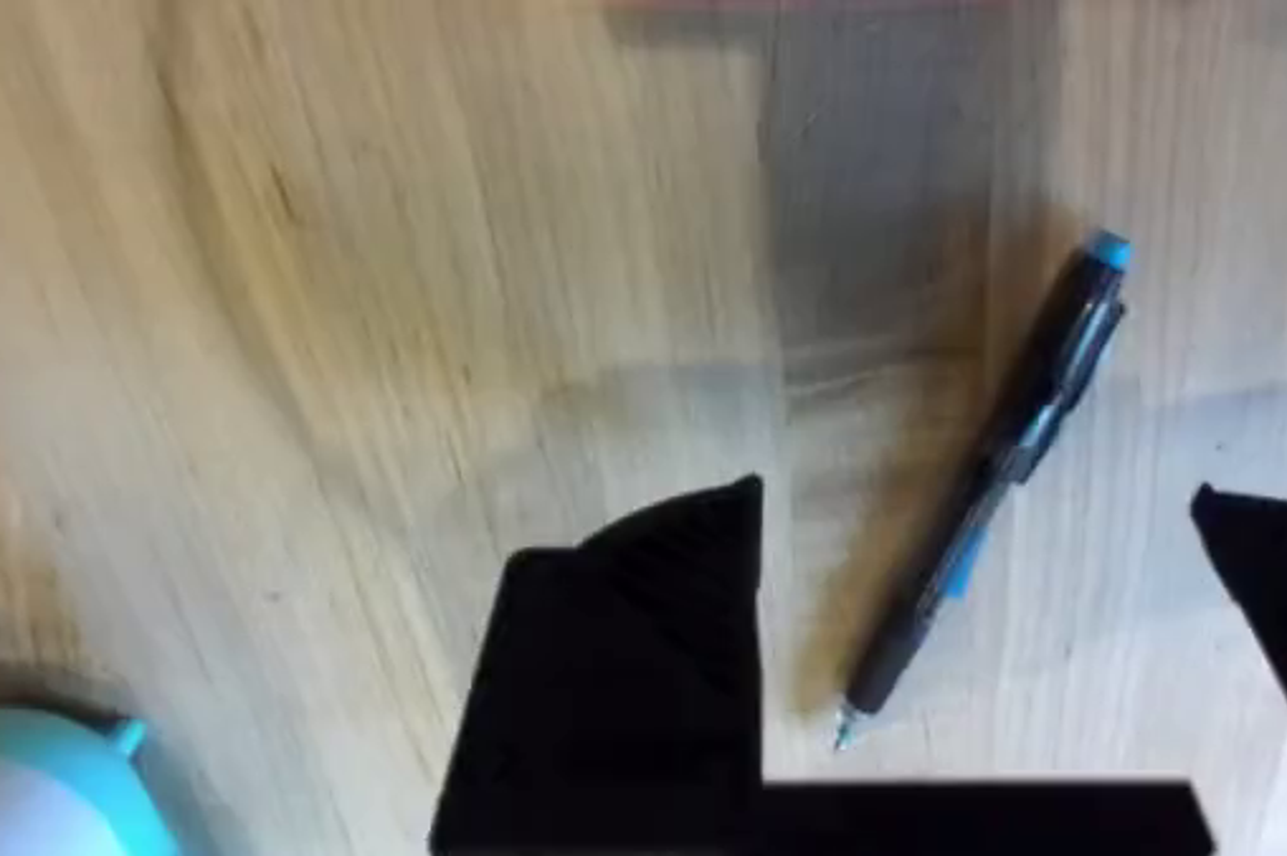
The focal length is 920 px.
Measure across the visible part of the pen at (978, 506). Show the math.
Real span ≈ 13.6 cm
Edges: (865, 719), (1122, 238)
Span in the image = sqrt((1122 - 865)^2 + (719 - 238)^2) = 545 px
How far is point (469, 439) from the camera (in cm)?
21.9
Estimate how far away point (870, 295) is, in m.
0.206
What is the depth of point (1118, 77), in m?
0.187
